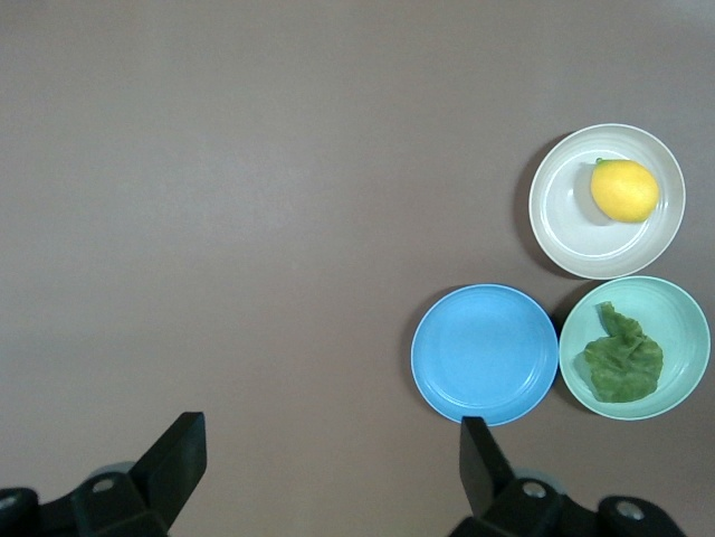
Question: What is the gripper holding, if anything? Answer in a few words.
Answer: Nothing, it's empty

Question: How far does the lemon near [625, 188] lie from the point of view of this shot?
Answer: 51.3 centimeters

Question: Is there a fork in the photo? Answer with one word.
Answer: No

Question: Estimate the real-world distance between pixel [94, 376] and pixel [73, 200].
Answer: 25.5 centimeters

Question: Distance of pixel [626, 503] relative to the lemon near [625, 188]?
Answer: 51.2 centimeters

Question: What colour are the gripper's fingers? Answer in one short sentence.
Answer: The gripper's fingers are black.

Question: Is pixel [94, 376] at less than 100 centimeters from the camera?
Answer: Yep

